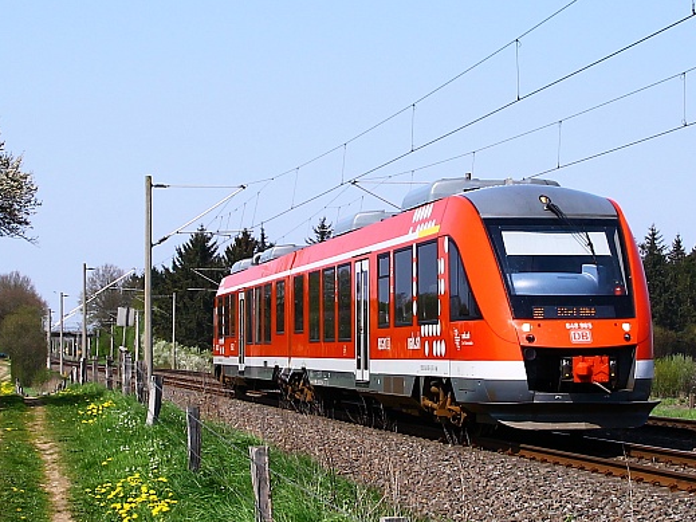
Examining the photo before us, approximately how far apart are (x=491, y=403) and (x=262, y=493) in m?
7.20

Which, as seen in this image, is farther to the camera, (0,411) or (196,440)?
(0,411)

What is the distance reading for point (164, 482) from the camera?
512 inches

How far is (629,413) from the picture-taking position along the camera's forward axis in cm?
1713

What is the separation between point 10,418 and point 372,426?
25.4ft

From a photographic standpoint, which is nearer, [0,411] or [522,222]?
[522,222]

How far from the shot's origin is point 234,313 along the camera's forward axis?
33463 mm

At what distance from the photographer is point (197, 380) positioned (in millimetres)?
44851

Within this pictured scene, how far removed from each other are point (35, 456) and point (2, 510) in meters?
4.96

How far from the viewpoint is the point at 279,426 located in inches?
854

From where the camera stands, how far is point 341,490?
14.0 m

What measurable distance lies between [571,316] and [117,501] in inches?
255

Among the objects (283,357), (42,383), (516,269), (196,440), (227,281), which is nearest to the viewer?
(196,440)

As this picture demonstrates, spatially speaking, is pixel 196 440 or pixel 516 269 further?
pixel 516 269

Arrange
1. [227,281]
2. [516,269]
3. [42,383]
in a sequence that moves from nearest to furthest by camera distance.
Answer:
[516,269] < [227,281] < [42,383]

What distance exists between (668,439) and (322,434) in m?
5.27

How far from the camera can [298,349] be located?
1028 inches

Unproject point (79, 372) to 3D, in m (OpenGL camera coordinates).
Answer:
(-10.45, -4.34, -50.42)

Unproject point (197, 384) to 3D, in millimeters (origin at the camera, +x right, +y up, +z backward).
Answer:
(-4697, -3851, -40571)

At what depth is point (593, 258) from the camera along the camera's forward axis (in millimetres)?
17236

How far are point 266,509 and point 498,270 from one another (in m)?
7.30

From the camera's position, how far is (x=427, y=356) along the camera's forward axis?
18.6 metres

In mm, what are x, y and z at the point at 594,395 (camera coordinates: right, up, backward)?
(3152, -1713, -16834)
